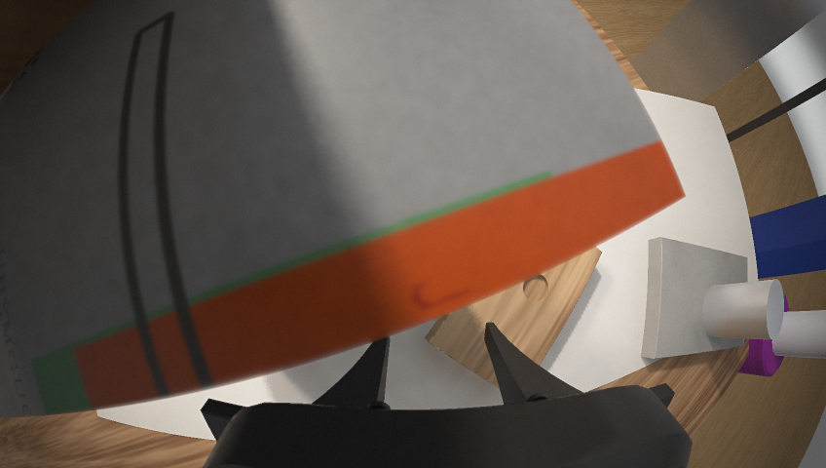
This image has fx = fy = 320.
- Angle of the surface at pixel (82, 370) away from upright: 90°
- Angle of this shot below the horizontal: 79°
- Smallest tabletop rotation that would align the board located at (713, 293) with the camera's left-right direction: 7°
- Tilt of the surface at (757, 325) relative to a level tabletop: 90°
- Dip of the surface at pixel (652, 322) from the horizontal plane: 90°
